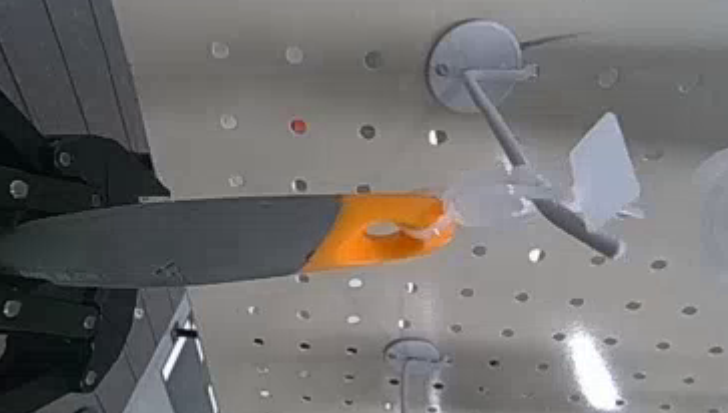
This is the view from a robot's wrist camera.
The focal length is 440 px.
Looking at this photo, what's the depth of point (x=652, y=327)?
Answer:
23.8 centimeters
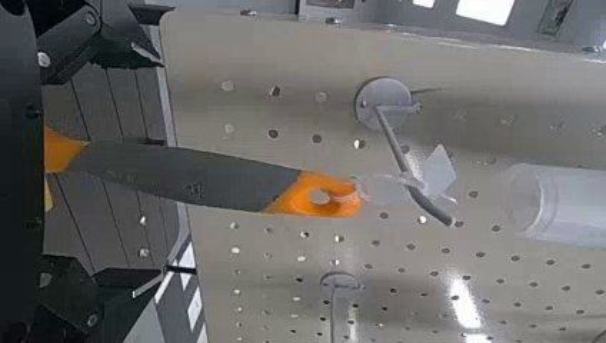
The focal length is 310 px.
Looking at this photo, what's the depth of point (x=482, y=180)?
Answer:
21.3 centimeters
